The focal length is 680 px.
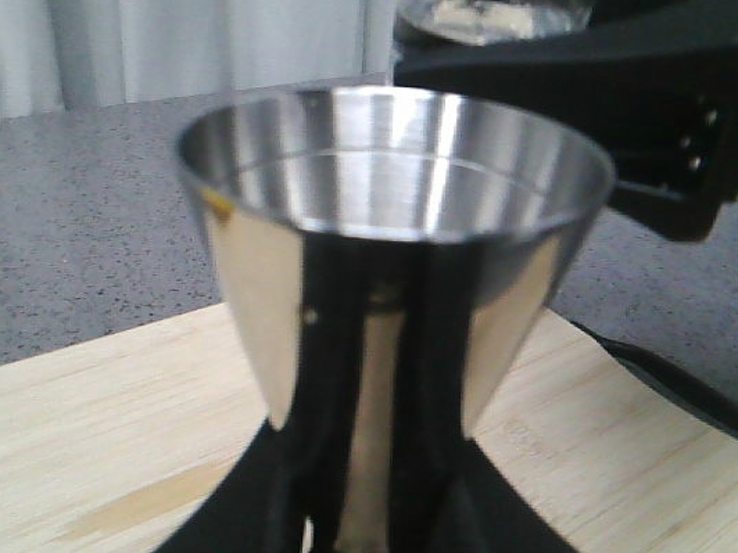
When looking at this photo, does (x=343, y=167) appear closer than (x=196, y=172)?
No

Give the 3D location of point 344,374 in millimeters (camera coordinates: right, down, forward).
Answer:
(-2, 10, 67)

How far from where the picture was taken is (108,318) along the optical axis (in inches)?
12.21

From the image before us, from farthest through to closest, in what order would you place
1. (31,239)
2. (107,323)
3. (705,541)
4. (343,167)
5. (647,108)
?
(31,239)
(107,323)
(705,541)
(647,108)
(343,167)

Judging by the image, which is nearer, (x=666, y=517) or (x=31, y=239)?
(x=666, y=517)

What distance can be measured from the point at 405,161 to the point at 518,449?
0.515 ft

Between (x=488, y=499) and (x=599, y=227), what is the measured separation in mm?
378

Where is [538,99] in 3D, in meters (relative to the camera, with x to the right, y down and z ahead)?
(0.036, -0.037, 0.143)

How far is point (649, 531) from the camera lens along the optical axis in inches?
8.36

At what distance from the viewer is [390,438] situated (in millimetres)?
72

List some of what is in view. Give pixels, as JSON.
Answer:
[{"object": "steel jigger", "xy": [391, 225]}]

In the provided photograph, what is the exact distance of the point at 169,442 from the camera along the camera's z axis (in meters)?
0.227

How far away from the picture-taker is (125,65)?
21.83 inches

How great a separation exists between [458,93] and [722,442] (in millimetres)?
177

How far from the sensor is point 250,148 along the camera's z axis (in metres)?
0.094

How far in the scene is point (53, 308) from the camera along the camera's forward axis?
31.4cm

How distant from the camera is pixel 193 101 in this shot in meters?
0.581

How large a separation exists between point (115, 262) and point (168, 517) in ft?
0.599
